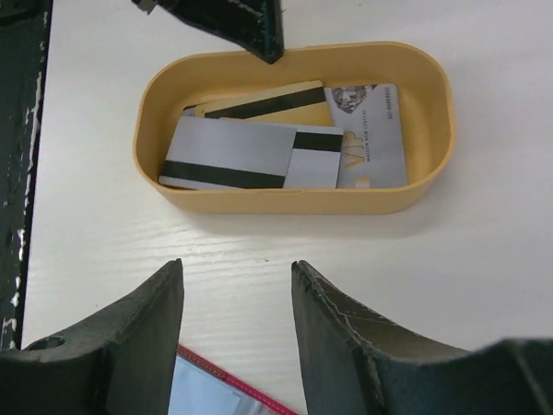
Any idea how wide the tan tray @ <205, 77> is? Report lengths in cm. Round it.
approx. 11cm
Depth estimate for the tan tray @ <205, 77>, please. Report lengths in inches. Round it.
approx. 11in
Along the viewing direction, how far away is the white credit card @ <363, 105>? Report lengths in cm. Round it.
approx. 27cm
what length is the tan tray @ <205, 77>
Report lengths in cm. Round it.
approx. 20cm
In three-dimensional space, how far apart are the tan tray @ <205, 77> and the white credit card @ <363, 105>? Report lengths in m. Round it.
approx. 0.11m
